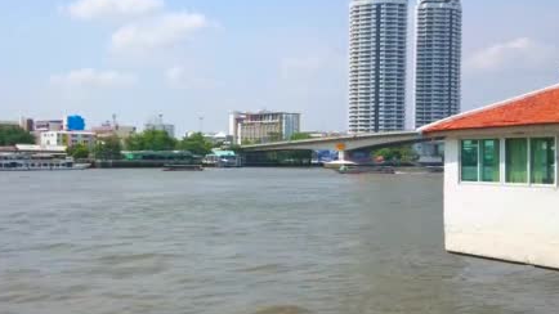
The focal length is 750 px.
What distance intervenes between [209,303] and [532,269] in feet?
32.6

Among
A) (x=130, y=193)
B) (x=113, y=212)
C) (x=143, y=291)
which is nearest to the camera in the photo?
(x=143, y=291)

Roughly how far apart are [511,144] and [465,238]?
167 centimetres

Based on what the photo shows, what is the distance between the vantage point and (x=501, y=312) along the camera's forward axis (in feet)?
54.6

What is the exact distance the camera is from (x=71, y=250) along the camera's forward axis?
2634 cm

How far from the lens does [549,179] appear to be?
10778mm

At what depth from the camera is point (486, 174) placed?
11.6 metres

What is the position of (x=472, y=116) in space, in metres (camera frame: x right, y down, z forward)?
(3.03, -0.64, 12.00)

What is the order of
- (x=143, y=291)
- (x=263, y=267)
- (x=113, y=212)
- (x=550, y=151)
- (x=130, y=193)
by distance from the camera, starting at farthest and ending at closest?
1. (x=130, y=193)
2. (x=113, y=212)
3. (x=263, y=267)
4. (x=143, y=291)
5. (x=550, y=151)

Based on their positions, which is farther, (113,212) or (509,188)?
(113,212)

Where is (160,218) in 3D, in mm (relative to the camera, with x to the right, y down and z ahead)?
(-6100, 3134, 37927)

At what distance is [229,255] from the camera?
82.1 ft

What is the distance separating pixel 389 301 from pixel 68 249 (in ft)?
44.5

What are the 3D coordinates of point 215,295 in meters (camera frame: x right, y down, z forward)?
(-1.57, 3.41, 18.31)

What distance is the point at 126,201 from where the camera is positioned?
49.6 meters

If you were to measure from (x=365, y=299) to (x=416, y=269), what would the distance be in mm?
4617

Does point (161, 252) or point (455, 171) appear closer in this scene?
point (455, 171)

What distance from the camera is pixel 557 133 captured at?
415 inches

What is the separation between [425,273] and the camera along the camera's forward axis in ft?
70.4

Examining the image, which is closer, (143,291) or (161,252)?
(143,291)

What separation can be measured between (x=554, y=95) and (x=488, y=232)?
7.49 feet

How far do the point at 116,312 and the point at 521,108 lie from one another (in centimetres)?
967

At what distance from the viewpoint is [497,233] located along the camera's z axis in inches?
447
